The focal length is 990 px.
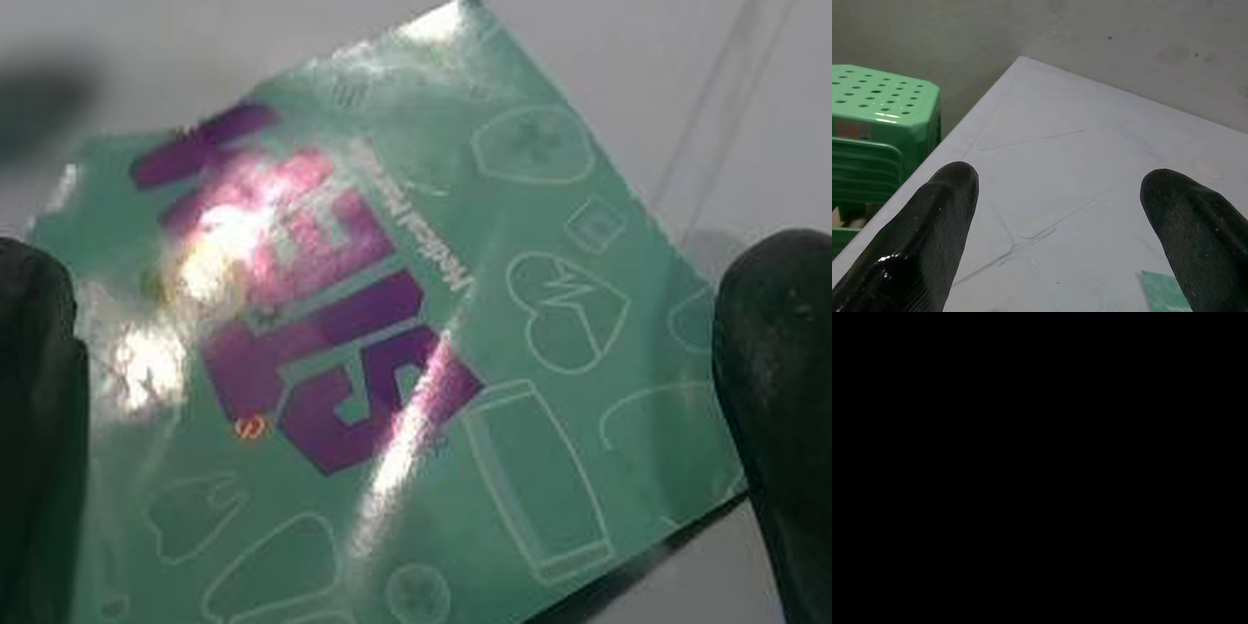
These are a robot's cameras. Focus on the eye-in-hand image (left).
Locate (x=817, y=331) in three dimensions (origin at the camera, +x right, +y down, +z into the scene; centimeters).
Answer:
(3.2, 0.1, 8.3)

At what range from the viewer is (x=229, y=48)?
126 mm

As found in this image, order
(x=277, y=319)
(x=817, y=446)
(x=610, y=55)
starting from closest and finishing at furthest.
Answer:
(x=817, y=446) → (x=277, y=319) → (x=610, y=55)

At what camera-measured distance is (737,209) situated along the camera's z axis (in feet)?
0.38

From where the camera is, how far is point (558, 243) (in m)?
0.11

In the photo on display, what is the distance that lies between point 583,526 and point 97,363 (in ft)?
0.17

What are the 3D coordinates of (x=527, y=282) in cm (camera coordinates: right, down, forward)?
(1.1, -0.3, 10.5)

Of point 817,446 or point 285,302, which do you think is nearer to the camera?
point 817,446

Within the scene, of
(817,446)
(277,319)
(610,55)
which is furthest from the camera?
(610,55)

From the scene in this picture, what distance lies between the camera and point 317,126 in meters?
0.11

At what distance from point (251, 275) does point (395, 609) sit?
38 mm

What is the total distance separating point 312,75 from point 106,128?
0.03 m

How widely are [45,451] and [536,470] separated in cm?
4.6

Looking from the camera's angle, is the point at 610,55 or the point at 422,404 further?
the point at 610,55

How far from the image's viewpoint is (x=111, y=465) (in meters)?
0.10

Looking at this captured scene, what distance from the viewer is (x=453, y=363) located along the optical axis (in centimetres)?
9.9

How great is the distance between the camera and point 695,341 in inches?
4.07

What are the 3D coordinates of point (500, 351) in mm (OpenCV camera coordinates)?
(8, 4, 100)

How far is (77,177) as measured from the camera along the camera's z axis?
0.11 metres

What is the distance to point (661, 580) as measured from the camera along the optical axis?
0.305 ft

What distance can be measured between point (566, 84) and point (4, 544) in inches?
3.30

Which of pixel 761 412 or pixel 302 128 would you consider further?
pixel 302 128

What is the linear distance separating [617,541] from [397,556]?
0.02m
